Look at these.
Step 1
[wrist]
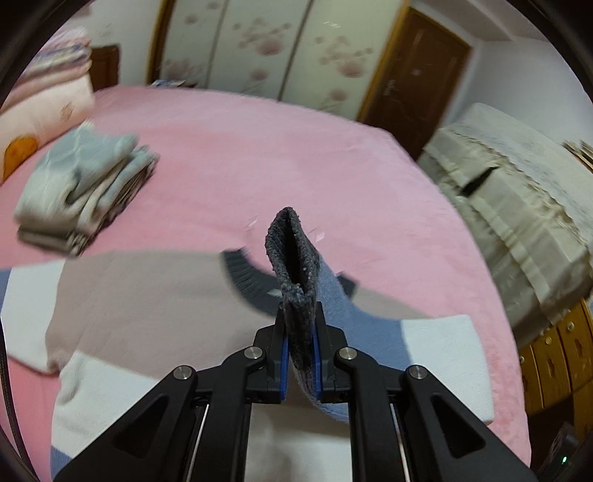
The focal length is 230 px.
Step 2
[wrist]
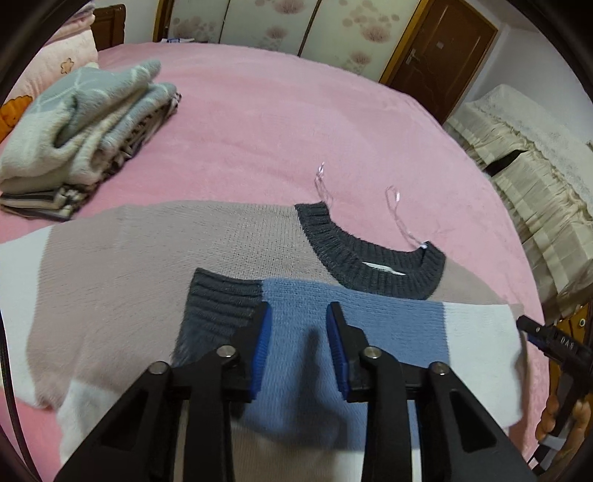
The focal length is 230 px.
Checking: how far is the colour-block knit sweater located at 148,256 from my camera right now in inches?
5.5
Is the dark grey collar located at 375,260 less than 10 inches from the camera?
Yes
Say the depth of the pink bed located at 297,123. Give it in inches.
12.6
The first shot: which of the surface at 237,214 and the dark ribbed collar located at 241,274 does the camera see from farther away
surface at 237,214
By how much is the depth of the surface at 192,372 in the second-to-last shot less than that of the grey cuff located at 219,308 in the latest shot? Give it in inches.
2.6
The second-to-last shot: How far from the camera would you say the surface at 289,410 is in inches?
6.9
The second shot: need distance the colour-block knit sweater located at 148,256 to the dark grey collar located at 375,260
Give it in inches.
7.3
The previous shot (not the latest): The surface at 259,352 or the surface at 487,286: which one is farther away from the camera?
surface at 487,286
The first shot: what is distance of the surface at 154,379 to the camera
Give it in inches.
6.3
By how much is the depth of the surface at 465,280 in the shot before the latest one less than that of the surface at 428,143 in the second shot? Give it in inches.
4.3
